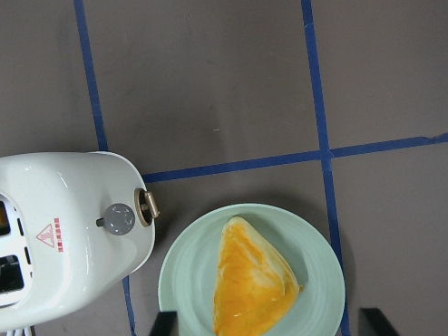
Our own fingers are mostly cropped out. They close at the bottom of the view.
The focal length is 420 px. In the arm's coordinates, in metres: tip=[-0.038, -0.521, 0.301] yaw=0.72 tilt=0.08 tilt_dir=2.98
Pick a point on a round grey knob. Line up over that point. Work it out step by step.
Round grey knob: pixel (118, 221)
Spot straight below the gripper: (262, 216)
Gap right in the picture: about -0.110 m
Gap up in the picture: about 0.019 m
Picture right, in the arm's axes = (cos(yaw), sin(yaw)) = (cos(0.72), sin(0.72)) = (0.752, 0.659)
Picture up, in the arm's axes = (-sin(yaw), cos(yaw)) = (-0.659, 0.752)
Move = gap right * picture right + gap up * picture up = -0.110 * (0.752, 0.659) + 0.019 * (-0.659, 0.752) = (-0.095, -0.058) m
New position = tip + move = (-0.038, -0.521) + (-0.095, -0.058) = (-0.133, -0.579) m
Distance to move = sqrt((-0.095)^2 + (-0.058)^2) = 0.111 m
Lined up already (within 0.02 m)? 0.111 >= 0.02, so no
